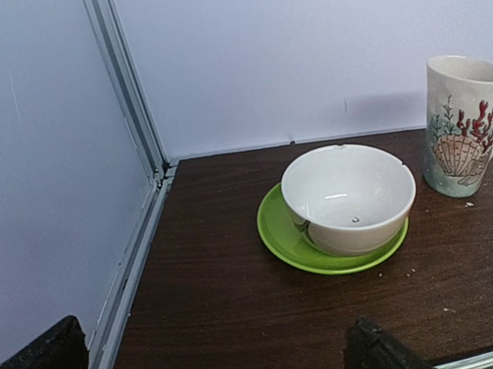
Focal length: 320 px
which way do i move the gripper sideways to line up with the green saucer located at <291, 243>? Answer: Right.
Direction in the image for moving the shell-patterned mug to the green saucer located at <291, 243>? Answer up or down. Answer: Down.
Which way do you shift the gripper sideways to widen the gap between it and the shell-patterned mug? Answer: Left.
